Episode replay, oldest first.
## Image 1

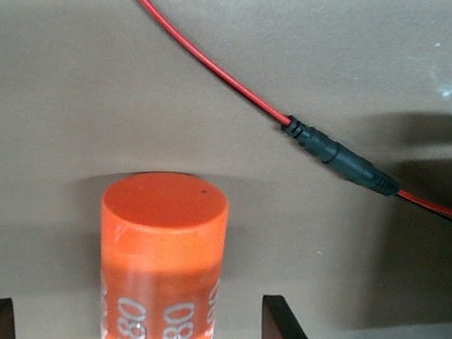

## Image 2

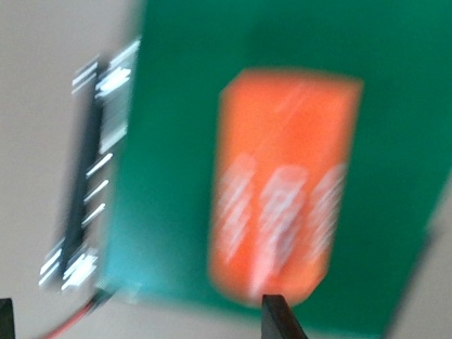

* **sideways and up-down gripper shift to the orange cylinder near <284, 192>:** 5.8 cm right, 4.3 cm up
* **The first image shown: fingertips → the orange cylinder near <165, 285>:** 2.9 cm
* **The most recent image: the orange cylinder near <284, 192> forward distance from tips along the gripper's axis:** 1.0 cm
